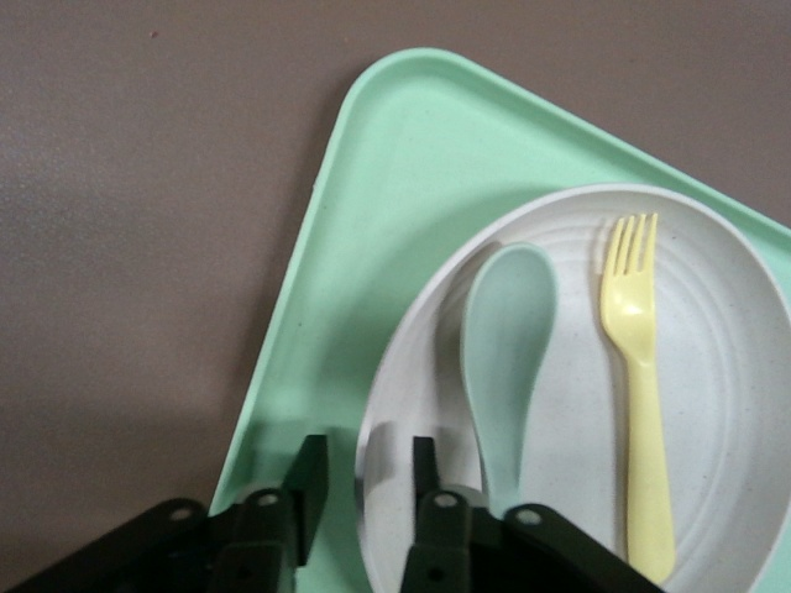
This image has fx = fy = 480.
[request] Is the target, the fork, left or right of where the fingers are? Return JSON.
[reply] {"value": "right"}
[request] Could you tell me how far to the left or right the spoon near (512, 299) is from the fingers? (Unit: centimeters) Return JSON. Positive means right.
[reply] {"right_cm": 5}
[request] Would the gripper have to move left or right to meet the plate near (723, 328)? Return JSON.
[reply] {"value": "right"}
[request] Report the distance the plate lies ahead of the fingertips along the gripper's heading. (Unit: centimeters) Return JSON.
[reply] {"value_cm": 5}
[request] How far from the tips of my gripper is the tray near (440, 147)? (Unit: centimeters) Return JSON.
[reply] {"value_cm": 12}
